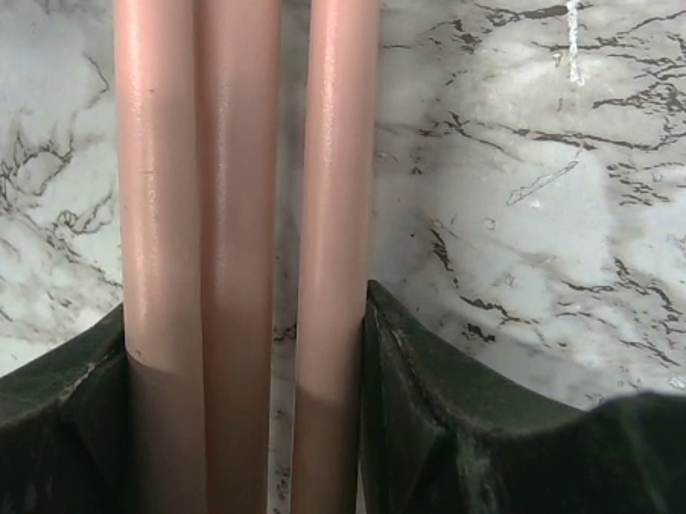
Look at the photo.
Depth comparison between the spot at column 508, row 368 and the spot at column 157, row 327: which is farther? the spot at column 508, row 368
Assess if the spot at column 399, row 324 is at a larger distance from the camera than the spot at column 438, row 453. yes
Measure the straight-line distance from the spot at column 157, row 327 to the spot at column 399, row 324. Report lengths in centimetres. 4.3 cm
Depth reading at the spot at column 133, row 393 (centimetres)? 9.8 cm
Guess how far the spot at column 107, row 256 is from the lens. Report lengths in centimetres. 19.1 cm
